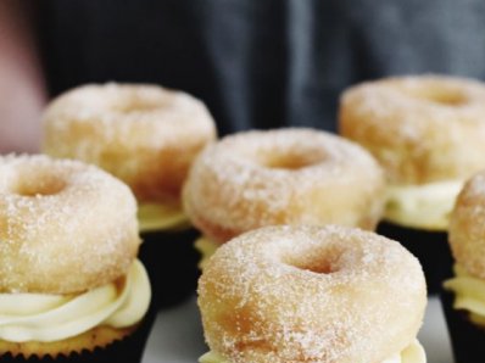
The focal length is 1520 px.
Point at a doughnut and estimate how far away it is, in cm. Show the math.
Location: (310, 301)
Edges: (200, 303), (424, 296)
Apparent span = √((424 − 200)² + (303 − 296)²) = 224 px
Actual span ≈ 6.6 cm
Distance from the camera = focal length × actual span ÷ apparent span = 1520 × 6.6 ÷ 224 = 44.8 cm
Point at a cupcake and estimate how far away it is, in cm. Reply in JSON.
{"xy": [311, 362], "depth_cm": 44.3}
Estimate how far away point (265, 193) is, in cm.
52.2
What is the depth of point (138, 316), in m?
0.506
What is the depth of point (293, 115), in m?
0.649
